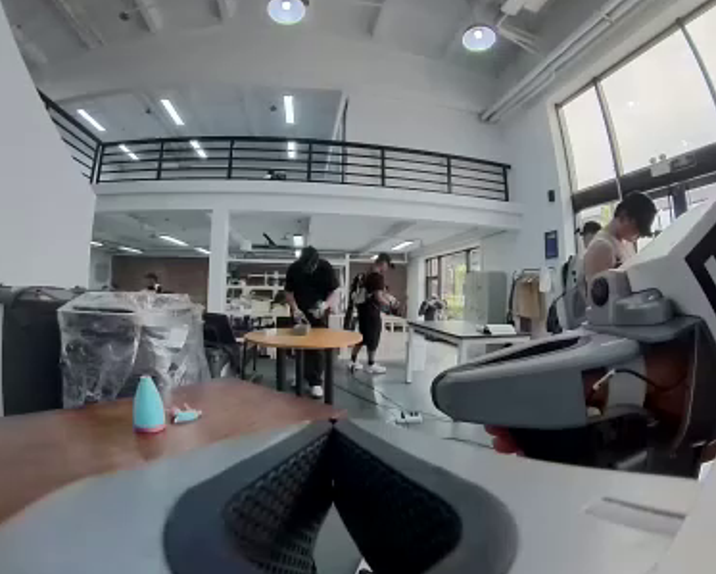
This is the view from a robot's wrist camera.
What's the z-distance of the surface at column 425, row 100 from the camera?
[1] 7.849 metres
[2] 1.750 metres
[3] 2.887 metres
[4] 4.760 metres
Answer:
[4] 4.760 metres
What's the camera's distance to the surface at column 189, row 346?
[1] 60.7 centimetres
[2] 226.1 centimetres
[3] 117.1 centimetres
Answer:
[3] 117.1 centimetres
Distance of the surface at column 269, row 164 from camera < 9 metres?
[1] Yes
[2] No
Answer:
[1] Yes
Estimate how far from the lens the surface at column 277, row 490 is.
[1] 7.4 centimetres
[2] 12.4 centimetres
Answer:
[1] 7.4 centimetres
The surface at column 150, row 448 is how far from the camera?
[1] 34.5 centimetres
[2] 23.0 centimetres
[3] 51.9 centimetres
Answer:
[3] 51.9 centimetres
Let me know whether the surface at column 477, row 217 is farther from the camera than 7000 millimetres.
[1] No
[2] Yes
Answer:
[1] No
